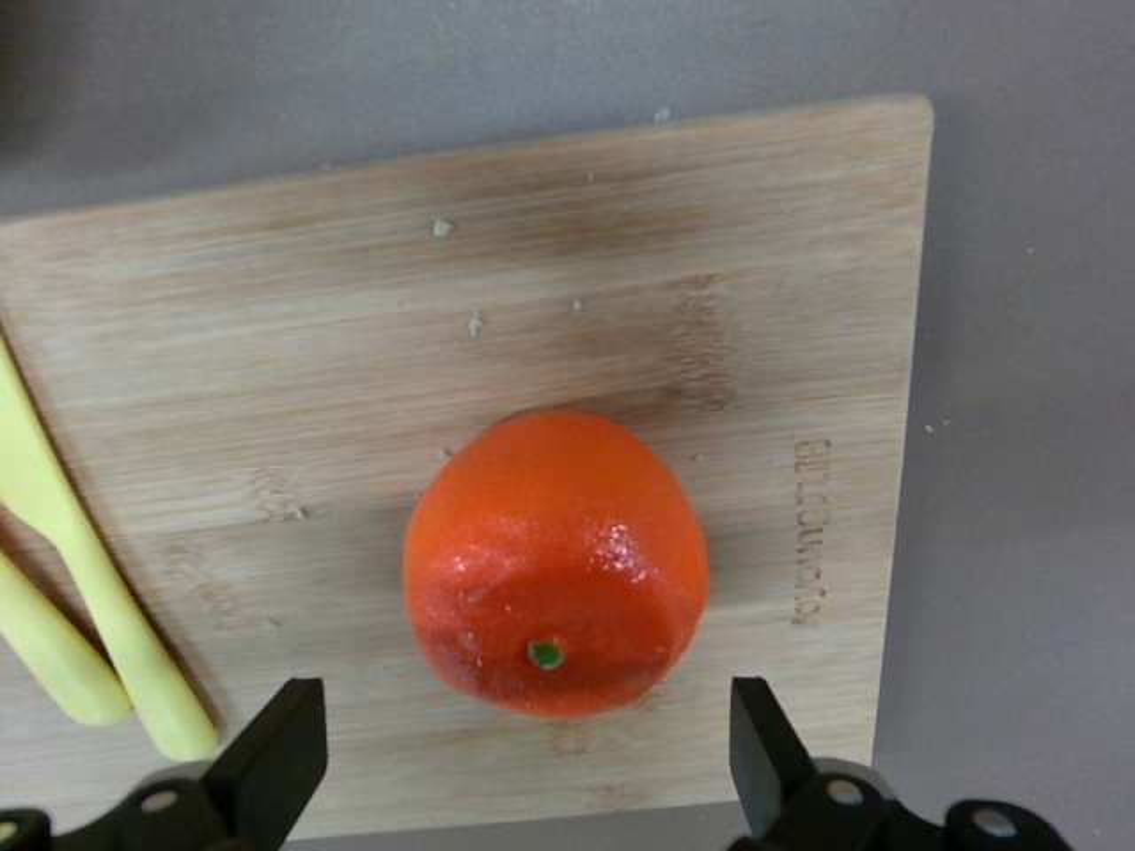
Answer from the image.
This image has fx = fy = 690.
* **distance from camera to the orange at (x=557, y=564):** 14 centimetres
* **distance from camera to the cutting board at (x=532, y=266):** 17 centimetres
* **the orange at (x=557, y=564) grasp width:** 7 centimetres
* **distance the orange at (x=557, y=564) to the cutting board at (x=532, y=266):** 7 centimetres
